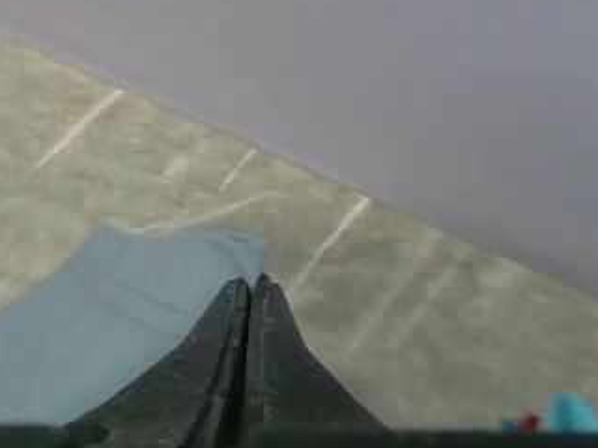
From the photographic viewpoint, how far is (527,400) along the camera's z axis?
40.4cm

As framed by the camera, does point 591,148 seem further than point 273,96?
No

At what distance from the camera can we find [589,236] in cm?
37.4

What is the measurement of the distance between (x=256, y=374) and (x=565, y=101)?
0.718ft

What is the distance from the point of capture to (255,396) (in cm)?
8.9

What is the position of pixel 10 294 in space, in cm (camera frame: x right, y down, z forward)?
(-14.5, 3.5, 36.5)

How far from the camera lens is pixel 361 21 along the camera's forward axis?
278 millimetres

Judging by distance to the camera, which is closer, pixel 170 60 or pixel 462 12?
pixel 462 12

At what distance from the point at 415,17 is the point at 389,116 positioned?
8.0cm

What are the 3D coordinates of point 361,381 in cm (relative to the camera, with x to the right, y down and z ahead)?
(3.3, 8.3, 38.9)

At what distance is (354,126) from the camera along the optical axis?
0.361 metres

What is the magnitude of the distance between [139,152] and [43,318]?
10.1 cm

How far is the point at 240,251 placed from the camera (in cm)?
39.3

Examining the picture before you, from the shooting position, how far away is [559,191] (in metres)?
0.344

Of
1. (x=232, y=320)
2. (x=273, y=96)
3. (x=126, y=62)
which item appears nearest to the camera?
(x=232, y=320)

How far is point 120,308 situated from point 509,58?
0.229m

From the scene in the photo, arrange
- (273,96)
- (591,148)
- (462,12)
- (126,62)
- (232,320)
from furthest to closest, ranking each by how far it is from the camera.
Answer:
(126,62), (273,96), (591,148), (462,12), (232,320)

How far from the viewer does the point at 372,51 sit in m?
0.294

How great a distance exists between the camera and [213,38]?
33.0cm

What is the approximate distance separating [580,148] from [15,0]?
0.283 m

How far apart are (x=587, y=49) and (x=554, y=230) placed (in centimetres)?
15.8

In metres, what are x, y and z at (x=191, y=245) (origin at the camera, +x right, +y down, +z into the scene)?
(-0.057, 0.011, 0.389)

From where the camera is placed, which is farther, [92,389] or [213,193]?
[213,193]
